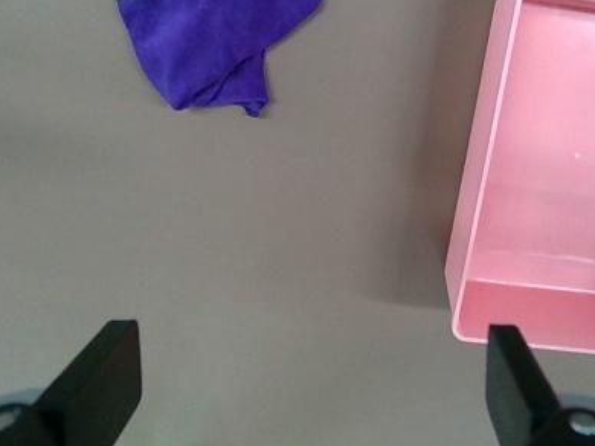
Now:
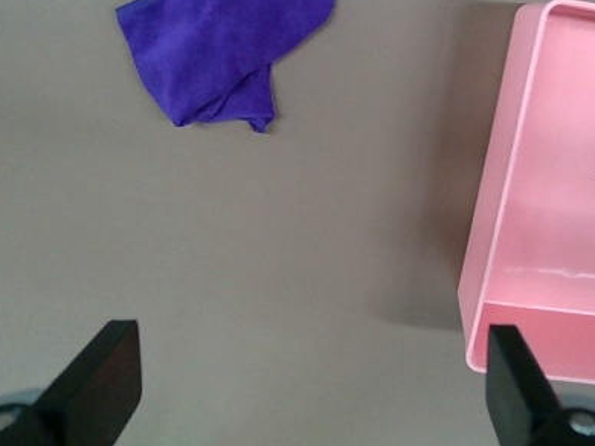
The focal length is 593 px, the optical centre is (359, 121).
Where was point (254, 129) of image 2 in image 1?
[248, 113]
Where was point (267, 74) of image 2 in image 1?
[261, 60]
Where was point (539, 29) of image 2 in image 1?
[515, 14]
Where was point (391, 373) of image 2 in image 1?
[381, 350]
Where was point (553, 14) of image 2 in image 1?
[528, 0]
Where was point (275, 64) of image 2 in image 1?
[268, 51]
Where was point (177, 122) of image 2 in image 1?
[176, 106]
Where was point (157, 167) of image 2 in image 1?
[156, 150]
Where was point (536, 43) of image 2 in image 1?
[512, 26]
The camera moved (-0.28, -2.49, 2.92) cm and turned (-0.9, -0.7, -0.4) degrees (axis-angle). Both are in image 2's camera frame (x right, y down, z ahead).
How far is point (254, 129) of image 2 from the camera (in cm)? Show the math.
Same point in image 1: (248, 113)
Lens distortion: small
With the camera's turn undone = (248, 113) rotated by (0.9, 0.7, 0.4) degrees = (256, 103)
Shift in y = 103 − 129 = -26 px
Pixels from centre = 103 − 121 = -18 px
Depth = (focal length × move down − pixels from centre × move ahead) ÷ shift = (593 × (-2.49) − (-18) × 2.92) ÷ (-26) = (-1476.57 − (-52.56)) ÷ (-26) = -1424.01 ÷ (-26) = 54.8 cm
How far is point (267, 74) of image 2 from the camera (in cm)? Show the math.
Same point in image 1: (261, 60)
Lens distortion: small
With the camera's turn undone = (261, 60) rotated by (0.9, 0.7, 0.4) degrees = (269, 50)
Shift in y = 50 − 74 = -24 px
Pixels from centre = 50 − 121 = -71 px
Depth = (focal length × move down − pixels from centre × move ahead) ÷ shift = (593 × (-2.49) − (-71) × 2.92) ÷ (-24) = (-1476.57 − (-207.32)) ÷ (-24) = -1269.25 ÷ (-24) = 52.9 cm
